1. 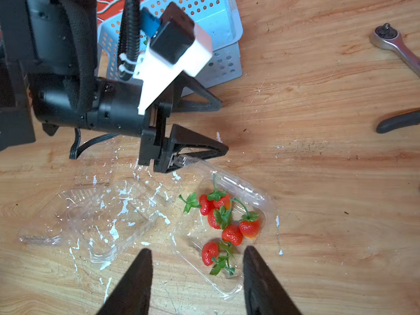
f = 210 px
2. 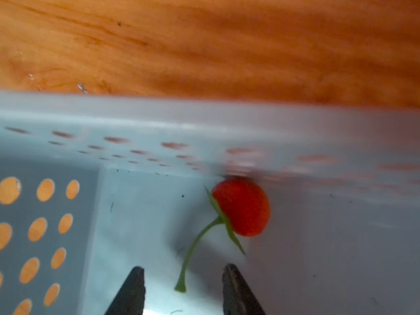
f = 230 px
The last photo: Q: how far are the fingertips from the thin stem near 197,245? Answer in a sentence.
The gap between the jaw tips and the thin stem near 197,245 is about 2.2 centimeters.
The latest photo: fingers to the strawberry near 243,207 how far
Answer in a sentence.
From the fingertips, the distance to the strawberry near 243,207 comes to 3.9 centimeters.
